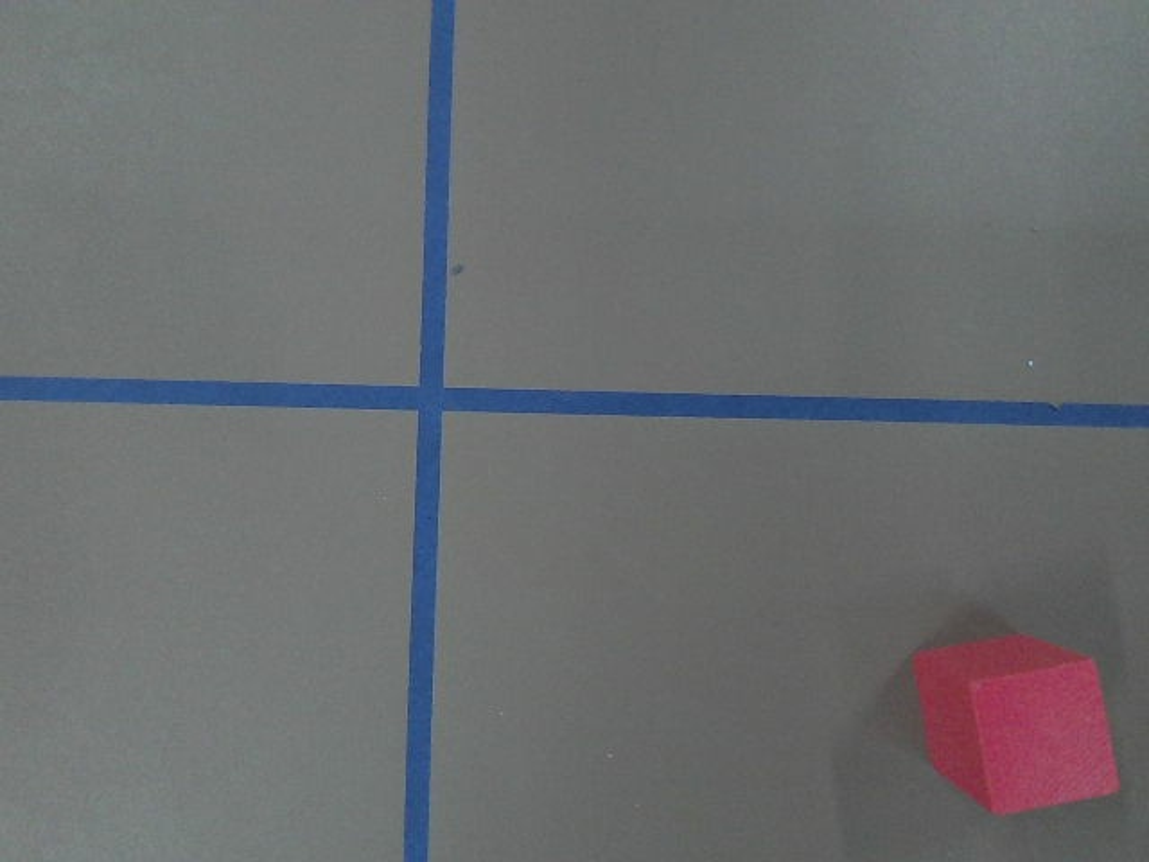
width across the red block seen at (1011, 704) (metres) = 0.069
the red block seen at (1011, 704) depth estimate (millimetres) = 303
